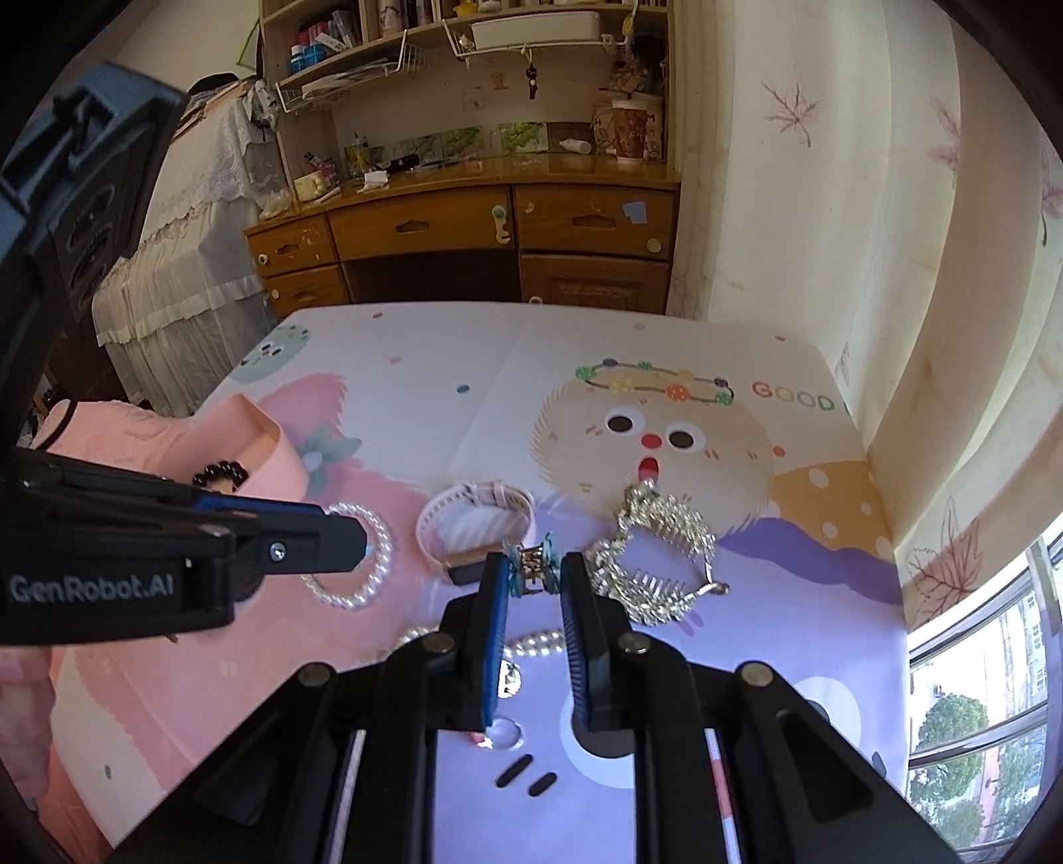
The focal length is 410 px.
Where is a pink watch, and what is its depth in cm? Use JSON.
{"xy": [463, 568], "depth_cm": 19.9}
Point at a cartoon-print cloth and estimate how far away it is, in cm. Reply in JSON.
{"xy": [396, 403], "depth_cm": 31.9}
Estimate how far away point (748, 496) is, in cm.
23.6
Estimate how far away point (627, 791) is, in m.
0.135
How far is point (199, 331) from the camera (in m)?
1.036
